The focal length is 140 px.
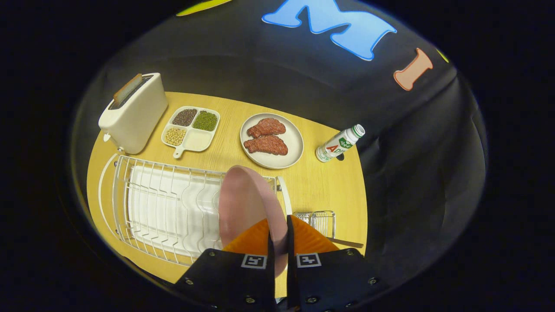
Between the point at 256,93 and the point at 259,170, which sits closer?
the point at 259,170

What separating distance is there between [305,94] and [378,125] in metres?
0.43

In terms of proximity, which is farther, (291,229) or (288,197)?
(288,197)

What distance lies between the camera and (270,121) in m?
0.44

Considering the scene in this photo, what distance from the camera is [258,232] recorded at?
0.10 meters

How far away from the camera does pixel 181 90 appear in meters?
0.37

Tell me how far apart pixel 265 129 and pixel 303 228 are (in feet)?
1.19

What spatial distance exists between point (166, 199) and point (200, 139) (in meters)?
0.20

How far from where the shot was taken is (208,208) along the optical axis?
10.87 inches

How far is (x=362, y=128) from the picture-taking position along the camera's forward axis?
0.34 metres

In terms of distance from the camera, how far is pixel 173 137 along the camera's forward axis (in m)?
0.30

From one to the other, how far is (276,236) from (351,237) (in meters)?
0.46

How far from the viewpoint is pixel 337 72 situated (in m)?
0.34

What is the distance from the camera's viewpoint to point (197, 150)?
31.5cm

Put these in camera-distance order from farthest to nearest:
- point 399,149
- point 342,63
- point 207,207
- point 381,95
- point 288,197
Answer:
point 399,149, point 381,95, point 342,63, point 207,207, point 288,197

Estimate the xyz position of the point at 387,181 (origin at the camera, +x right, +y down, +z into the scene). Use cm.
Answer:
(63.3, 13.8, 66.6)

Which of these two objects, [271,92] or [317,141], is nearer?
[271,92]

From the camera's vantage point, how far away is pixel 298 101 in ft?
1.57

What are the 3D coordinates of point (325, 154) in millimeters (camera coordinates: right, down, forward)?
(142, -25, 441)

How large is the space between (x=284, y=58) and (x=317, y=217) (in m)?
0.53

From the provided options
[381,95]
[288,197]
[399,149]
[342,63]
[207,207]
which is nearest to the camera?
[288,197]

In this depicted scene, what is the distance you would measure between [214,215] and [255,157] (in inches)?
7.90

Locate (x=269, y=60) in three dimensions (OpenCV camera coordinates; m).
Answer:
(-0.035, -0.344, 0.318)
